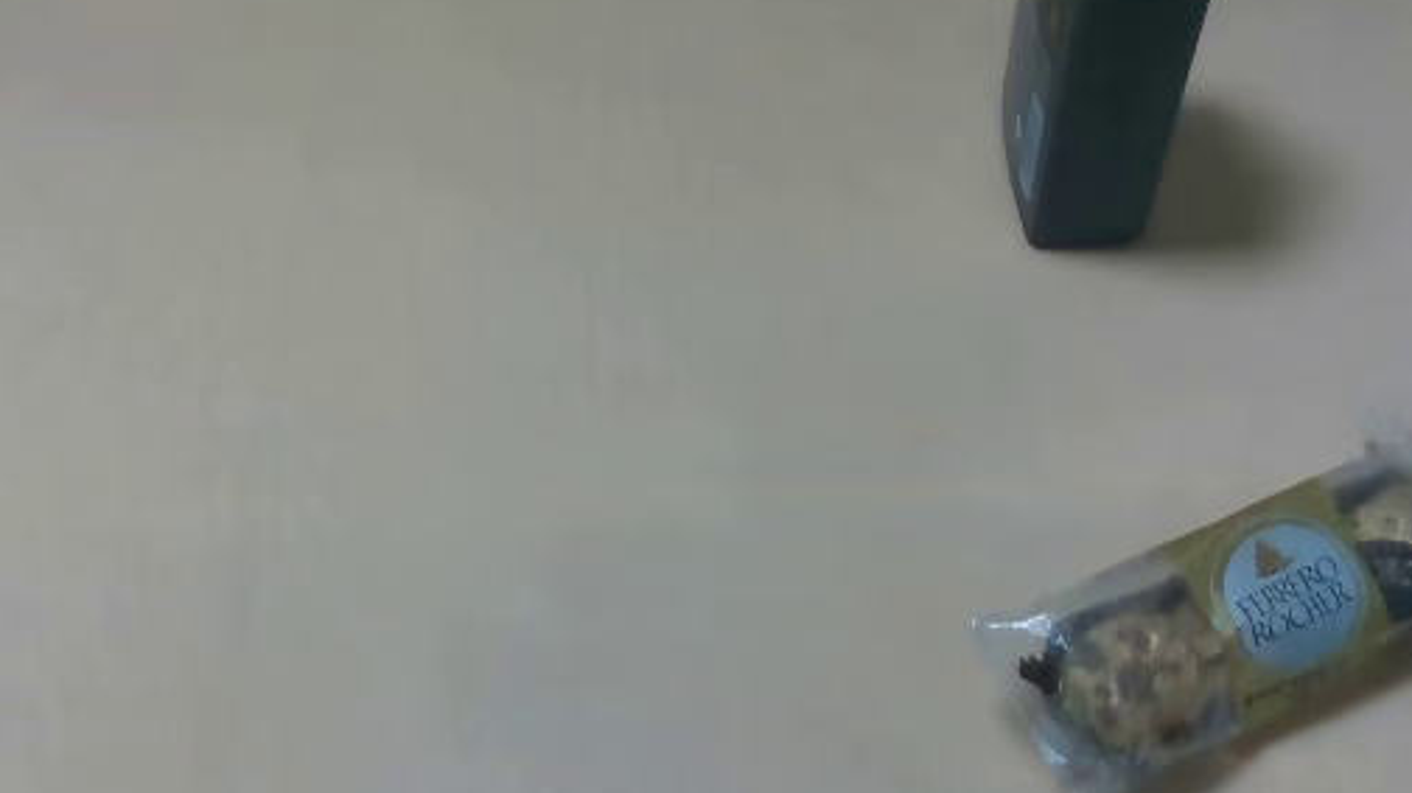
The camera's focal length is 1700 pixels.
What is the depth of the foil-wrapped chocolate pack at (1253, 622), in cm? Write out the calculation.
Actual span ≈ 4.6 cm
Opposite edges: (1206, 527), (1295, 708)
Span in pixels = √((1295 - 1206)² + (708 - 527)²) = 202 px
Distance from the camera = focal length × actual span / span in pixels = 1700 × 4.6 / 202 = 38.7 cm
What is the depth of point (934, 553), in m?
0.43
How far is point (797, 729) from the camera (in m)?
0.41
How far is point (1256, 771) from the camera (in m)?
0.39
